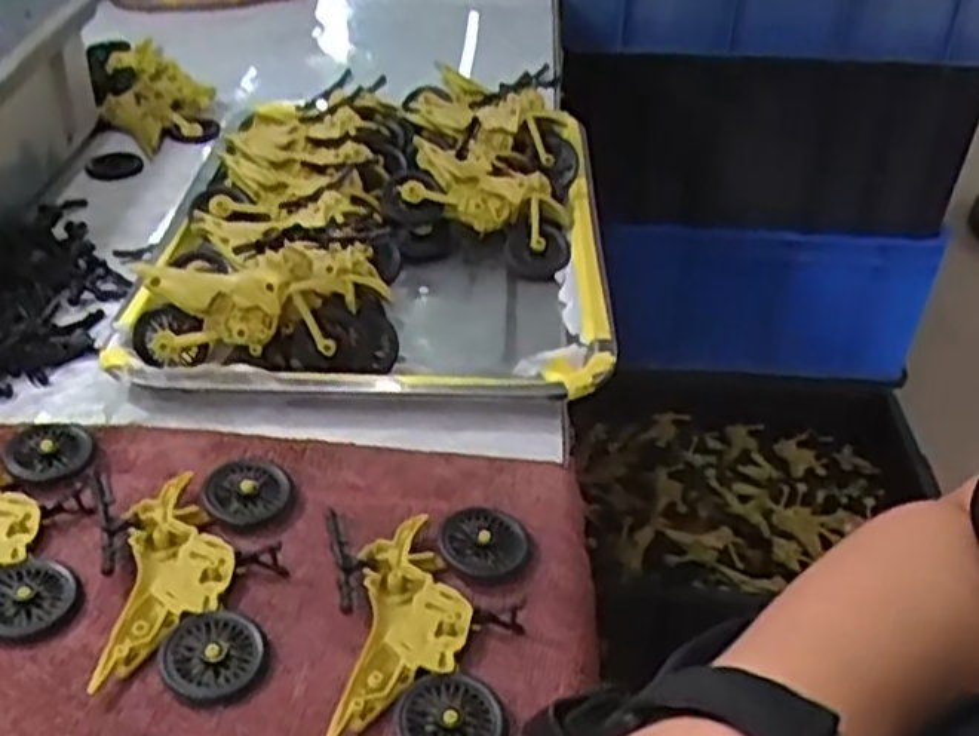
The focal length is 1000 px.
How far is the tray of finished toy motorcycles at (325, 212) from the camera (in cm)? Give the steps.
Edges: (100, 353), (615, 366)
Physical size ≈ 31.7 cm
Size in the image = √((615 - 100)² + (366 - 353)²) = 515 px
Depth = focal length · physical size / size in the image = 1000 · 31.7 / 515 = 61.6 cm
